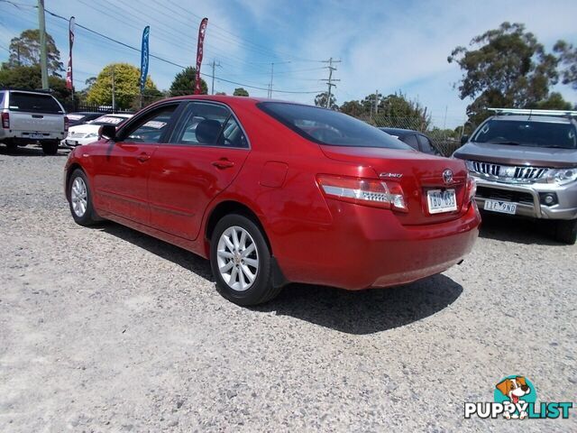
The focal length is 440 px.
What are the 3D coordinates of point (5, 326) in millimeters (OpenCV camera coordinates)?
(-1752, 679, 2752)

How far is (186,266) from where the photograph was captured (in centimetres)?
407

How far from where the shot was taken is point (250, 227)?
3.08 metres

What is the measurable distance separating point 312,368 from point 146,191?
2291mm

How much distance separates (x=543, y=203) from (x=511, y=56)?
33.0 m

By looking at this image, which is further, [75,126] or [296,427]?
[75,126]

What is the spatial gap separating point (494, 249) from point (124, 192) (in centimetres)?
430

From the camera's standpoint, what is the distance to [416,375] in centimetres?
256

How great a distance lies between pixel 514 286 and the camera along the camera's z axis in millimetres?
4164

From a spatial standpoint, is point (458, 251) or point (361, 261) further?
point (458, 251)

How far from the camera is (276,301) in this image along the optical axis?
135 inches

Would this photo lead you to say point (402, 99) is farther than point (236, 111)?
Yes

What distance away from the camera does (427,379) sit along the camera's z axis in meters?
2.54

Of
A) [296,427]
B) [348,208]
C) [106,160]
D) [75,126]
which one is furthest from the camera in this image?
[75,126]

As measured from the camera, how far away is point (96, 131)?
14234 mm

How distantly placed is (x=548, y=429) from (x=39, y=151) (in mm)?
16566

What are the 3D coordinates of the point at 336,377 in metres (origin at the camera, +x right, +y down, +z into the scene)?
(0.27, 0.90, 2.48)

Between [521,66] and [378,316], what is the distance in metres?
36.3

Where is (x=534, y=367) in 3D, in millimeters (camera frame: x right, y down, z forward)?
(1518, 933, 2742)

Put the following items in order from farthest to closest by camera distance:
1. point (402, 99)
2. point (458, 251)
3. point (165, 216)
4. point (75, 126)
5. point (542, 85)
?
point (542, 85)
point (402, 99)
point (75, 126)
point (165, 216)
point (458, 251)

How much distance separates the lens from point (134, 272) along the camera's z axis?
380cm

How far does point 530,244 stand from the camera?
5.88m

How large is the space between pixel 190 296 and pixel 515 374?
7.40 ft
